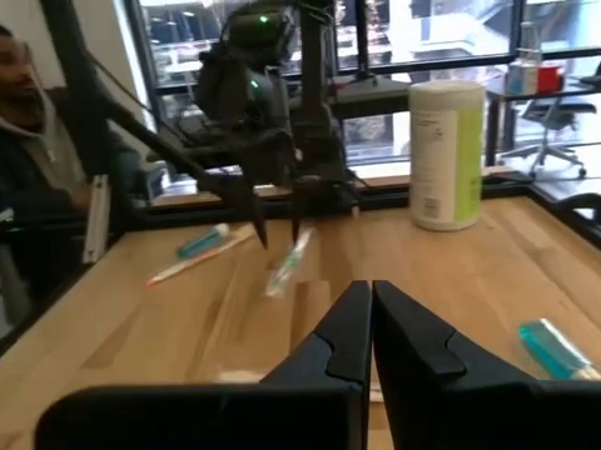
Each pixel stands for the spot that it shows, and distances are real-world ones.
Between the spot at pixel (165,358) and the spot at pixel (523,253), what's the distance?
46.0 cm
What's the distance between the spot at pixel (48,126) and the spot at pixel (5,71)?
19.4 cm
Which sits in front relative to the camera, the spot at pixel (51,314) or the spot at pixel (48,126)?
The spot at pixel (51,314)
